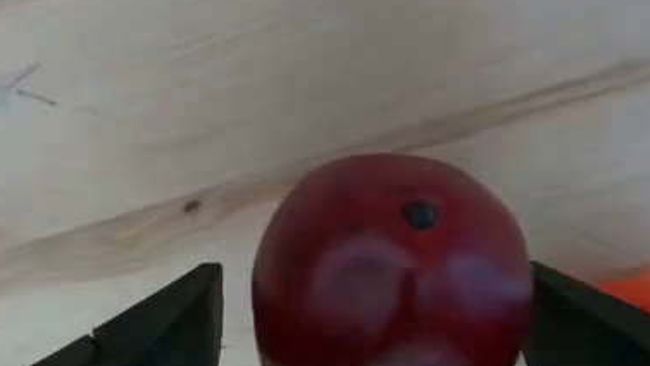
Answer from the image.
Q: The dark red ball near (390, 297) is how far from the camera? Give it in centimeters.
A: The depth is 7.4 cm.
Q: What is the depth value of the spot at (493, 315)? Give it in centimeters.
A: Its depth is about 7.7 cm.
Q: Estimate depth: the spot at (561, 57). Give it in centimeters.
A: Close to 9.8 cm.
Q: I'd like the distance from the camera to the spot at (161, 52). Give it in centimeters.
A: The depth is 10.2 cm.
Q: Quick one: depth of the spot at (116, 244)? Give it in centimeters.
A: Estimated at 11.7 cm.
